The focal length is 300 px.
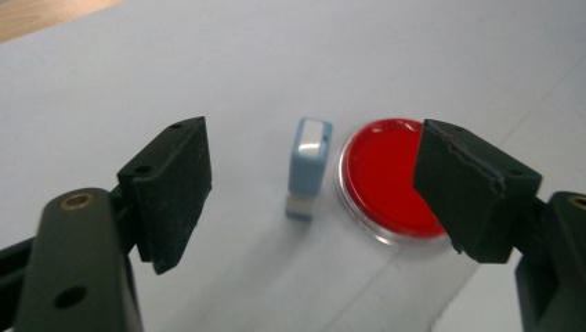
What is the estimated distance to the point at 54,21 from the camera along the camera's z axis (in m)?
0.258

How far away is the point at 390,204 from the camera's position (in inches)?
6.19

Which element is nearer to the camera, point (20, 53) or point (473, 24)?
point (20, 53)

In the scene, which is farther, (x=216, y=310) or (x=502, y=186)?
(x=216, y=310)

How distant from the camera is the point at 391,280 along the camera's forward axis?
14.9cm

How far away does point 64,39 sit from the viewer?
22.8 centimetres

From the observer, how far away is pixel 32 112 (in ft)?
0.621

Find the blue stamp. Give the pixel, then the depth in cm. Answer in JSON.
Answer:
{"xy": [308, 168], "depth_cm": 13.9}

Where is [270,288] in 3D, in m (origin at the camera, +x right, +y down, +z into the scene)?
(-0.010, 0.059, 0.144)

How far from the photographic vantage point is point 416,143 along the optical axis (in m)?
0.180

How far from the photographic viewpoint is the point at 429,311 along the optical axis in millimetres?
142

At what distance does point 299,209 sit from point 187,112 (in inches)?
3.90

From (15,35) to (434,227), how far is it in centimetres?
33.0

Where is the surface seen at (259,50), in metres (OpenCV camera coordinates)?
(-0.025, -0.090, 0.235)

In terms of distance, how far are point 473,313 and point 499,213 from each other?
0.097 meters

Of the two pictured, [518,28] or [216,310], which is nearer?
[216,310]

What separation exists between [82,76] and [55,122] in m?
0.041

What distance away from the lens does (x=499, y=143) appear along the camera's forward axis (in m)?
0.200
